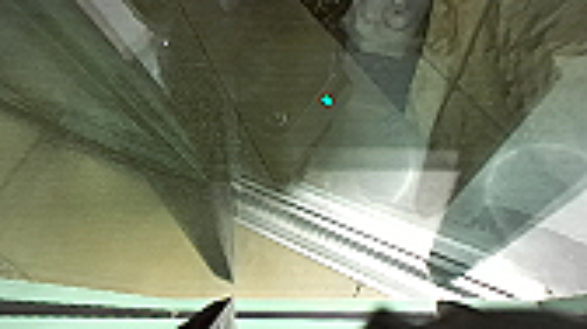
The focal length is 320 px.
Input: The surface at (134, 218) — depth?
1: 2.52 metres 2: 1.37 metres
Output: 2
Input: In three-dimensional space, how far apart are the surface at (141, 229) and the surface at (260, 260)?
1: 2.06 metres 2: 1.05 metres 3: 0.53 metres
Output: 3
Input: How far off is the surface at (249, 274) from whoever took this picture?
1: 0.74 metres 2: 1.29 metres
Output: 2
Input: How far off is the surface at (134, 218) from the surface at (249, 274)?
1: 1.21 metres 2: 0.56 metres
Output: 2
Input: Estimate the camera's range to the surface at (141, 229).
1: 0.58 metres 2: 1.35 metres 3: 2.06 metres 4: 0.89 metres
Output: 2
